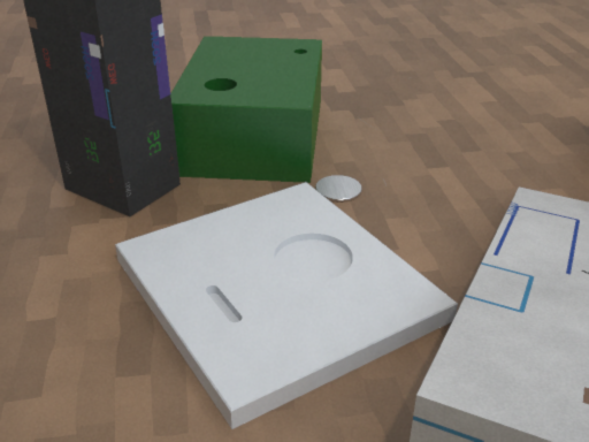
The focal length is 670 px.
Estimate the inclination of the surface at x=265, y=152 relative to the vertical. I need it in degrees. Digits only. 0
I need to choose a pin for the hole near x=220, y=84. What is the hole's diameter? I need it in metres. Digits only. 0.017
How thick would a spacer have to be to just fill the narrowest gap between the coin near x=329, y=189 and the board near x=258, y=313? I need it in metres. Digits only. 0.006
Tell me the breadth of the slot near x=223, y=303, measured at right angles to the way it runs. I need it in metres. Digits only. 0.005
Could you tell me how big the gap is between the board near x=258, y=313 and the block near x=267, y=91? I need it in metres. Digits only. 0.014
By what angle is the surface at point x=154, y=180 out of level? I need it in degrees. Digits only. 90
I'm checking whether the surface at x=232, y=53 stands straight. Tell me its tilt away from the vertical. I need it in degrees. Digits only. 90
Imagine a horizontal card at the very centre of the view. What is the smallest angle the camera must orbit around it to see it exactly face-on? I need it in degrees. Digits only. 56
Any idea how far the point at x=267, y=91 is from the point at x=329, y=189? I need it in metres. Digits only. 0.057
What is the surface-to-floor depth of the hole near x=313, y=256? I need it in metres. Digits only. 0.003
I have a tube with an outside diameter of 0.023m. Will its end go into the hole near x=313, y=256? yes
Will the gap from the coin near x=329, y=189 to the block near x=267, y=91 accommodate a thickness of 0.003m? yes
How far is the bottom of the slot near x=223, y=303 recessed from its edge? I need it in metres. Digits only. 0.004
